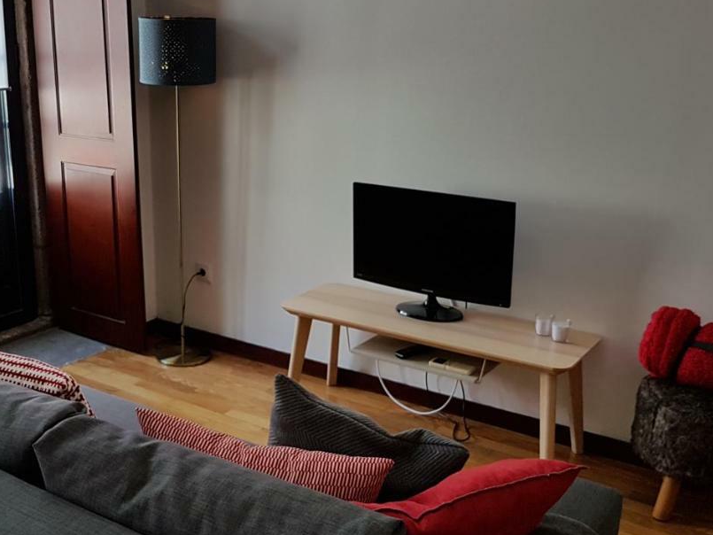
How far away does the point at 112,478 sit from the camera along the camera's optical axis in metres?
1.43

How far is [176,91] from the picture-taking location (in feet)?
12.6

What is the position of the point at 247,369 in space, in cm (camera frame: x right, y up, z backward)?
(-52, -49, -409)

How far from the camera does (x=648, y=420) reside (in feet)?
9.64

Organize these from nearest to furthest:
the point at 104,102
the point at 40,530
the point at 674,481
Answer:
the point at 40,530, the point at 674,481, the point at 104,102

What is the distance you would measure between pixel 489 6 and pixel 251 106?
1.18 metres

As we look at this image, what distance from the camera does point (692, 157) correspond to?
119 inches

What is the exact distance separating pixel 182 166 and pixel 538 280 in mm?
1823

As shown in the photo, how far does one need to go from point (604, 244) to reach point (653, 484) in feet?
2.94

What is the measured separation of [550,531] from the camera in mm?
1572

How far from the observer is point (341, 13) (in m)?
3.59

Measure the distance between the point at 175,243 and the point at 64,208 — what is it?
58 centimetres

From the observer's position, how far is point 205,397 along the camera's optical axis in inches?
148

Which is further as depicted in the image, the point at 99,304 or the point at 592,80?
the point at 99,304

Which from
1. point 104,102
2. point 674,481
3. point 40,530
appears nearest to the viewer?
point 40,530

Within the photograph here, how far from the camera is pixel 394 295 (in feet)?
12.0

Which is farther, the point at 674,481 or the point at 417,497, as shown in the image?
the point at 674,481

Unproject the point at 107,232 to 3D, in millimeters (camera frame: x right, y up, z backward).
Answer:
(-1203, 169, -4114)

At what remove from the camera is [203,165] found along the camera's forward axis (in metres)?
4.10

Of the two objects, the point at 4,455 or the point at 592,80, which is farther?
the point at 592,80

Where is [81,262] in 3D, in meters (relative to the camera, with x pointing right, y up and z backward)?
(-1.38, 0.02, -4.27)

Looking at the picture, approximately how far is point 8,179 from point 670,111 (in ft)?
9.94

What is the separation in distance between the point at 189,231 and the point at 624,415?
2.19 metres
